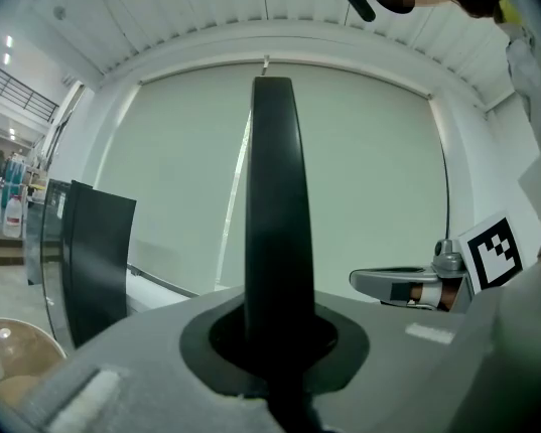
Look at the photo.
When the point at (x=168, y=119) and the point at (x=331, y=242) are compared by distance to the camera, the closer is the point at (x=331, y=242).
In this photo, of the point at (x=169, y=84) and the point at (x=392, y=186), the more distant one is the point at (x=169, y=84).
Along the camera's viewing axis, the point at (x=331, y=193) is 101.3cm out.
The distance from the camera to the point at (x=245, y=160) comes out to 108.2cm.
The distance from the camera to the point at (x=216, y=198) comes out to 106.8cm.
